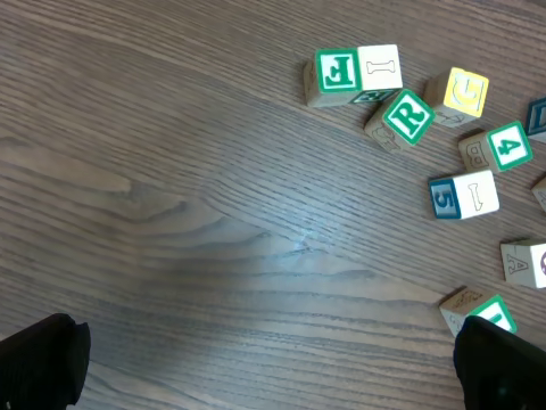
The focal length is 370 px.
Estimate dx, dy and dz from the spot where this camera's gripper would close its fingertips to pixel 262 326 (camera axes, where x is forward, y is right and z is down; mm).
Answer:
(165, -3, 52)

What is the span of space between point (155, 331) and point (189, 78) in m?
0.179

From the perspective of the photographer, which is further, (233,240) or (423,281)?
(423,281)

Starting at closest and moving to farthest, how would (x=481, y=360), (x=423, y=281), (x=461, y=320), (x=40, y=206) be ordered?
1. (x=481, y=360)
2. (x=40, y=206)
3. (x=461, y=320)
4. (x=423, y=281)

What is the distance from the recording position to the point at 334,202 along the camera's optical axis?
27.4cm

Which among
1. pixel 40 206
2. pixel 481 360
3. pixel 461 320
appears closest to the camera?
pixel 481 360

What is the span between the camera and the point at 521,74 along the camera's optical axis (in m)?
0.306

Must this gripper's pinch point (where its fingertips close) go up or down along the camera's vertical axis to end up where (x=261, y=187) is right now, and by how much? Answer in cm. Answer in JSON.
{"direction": "up", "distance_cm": 4.7}

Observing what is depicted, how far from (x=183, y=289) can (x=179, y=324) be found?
0.92 inches

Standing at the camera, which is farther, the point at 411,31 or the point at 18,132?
the point at 411,31

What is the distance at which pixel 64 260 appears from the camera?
241 millimetres

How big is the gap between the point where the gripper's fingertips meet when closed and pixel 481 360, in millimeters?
51

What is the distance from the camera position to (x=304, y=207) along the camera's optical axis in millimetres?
270

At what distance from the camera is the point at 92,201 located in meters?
0.246

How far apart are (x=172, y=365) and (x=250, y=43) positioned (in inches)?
9.22

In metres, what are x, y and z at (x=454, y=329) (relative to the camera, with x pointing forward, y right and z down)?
(0.277, 0.134, 0.092)

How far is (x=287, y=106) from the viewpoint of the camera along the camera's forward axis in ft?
0.891

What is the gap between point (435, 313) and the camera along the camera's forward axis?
283 millimetres

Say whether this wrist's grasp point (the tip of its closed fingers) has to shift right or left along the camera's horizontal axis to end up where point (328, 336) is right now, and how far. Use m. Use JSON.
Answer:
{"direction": "right", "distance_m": 0.044}

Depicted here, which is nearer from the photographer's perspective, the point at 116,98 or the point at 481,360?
the point at 481,360

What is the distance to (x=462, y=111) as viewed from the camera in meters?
0.260

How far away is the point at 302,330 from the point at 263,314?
0.100 ft

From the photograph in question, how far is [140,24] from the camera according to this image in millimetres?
258

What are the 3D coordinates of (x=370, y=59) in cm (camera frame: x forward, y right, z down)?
(25.0, 6.5, -9.7)

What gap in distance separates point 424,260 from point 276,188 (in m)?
0.126

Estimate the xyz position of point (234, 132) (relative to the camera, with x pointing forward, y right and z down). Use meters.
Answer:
(0.264, -0.028, -0.052)
